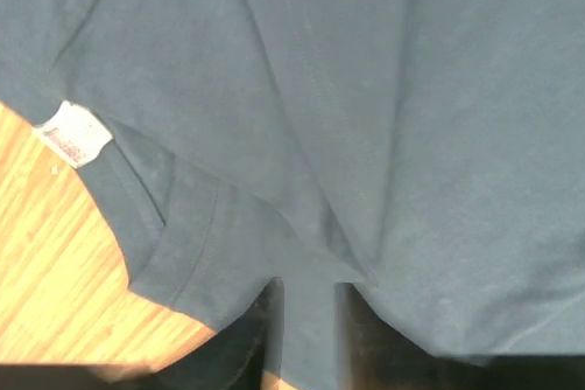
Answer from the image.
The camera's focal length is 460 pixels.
Do you know how wide the white label located at (x=72, y=133) is? I need it in centimetres. Roughly is fine.
Answer: 3 cm
What's the depth to the cloth located at (x=449, y=131)?
(1) 6 cm
(2) 19 cm
(3) 13 cm
(4) 9 cm
Answer: (2) 19 cm
Estimate, in the real 3D scene, the distance from the cloth located at (x=449, y=131) to the white label located at (x=72, y=133).
(1) 10 cm
(2) 18 cm
Answer: (2) 18 cm
